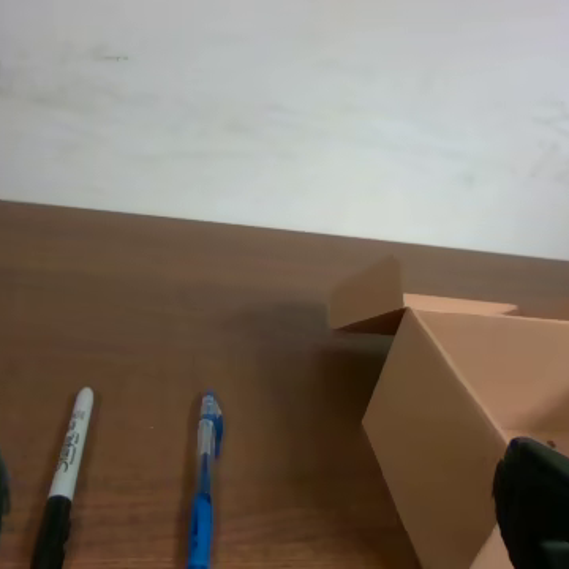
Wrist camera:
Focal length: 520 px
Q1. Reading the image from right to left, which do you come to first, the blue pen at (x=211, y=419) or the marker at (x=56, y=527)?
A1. the blue pen

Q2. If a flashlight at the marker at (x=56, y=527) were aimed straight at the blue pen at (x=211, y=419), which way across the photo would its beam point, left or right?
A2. right

